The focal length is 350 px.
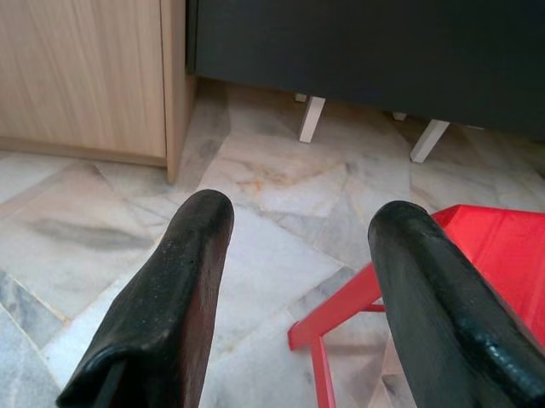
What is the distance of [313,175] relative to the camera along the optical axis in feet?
3.38

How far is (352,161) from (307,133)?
17.0 centimetres

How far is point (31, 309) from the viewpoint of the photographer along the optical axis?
62.9 cm

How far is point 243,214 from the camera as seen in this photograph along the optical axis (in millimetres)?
877

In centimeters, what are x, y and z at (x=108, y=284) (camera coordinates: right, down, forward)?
(-32.8, 16.7, 69.1)

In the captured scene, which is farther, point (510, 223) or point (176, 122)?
point (176, 122)

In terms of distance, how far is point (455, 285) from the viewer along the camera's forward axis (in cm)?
6.4

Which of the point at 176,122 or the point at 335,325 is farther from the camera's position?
the point at 176,122

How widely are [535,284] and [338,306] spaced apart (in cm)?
26.3

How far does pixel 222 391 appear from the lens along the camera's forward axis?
23.87 inches

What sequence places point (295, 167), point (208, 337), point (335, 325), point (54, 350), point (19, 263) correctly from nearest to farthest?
point (208, 337), point (335, 325), point (54, 350), point (19, 263), point (295, 167)

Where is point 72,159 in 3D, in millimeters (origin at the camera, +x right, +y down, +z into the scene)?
(-508, -108, 878)

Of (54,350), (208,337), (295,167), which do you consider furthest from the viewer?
(295,167)

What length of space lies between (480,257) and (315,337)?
1.096ft

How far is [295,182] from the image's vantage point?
99.4 centimetres

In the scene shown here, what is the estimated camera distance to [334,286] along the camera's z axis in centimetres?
79.7

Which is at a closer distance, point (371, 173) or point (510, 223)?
point (510, 223)

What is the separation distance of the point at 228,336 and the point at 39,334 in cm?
33.3

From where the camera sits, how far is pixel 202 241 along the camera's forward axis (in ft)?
0.24

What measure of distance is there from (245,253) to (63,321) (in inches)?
14.87

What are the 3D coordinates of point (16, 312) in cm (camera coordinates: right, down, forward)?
(-46.2, 20.2, 62.2)

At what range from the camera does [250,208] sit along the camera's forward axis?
2.935ft

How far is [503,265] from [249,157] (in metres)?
0.78
